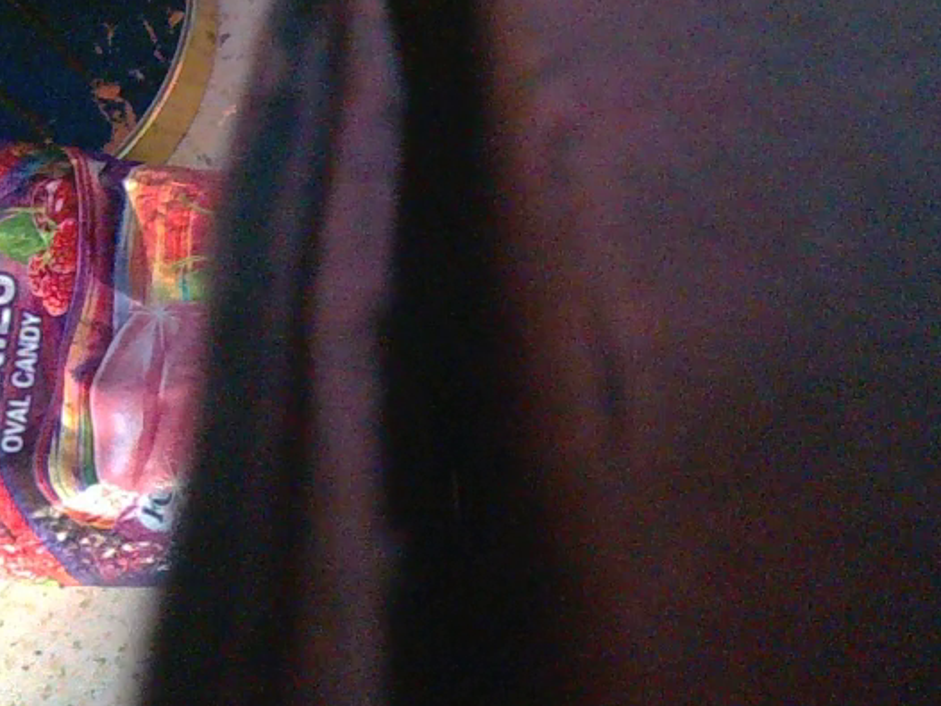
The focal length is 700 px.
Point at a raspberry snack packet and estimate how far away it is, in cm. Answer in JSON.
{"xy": [47, 268], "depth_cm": 17.7}
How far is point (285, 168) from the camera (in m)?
0.19
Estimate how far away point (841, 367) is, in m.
0.17
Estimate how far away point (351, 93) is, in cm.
19.5
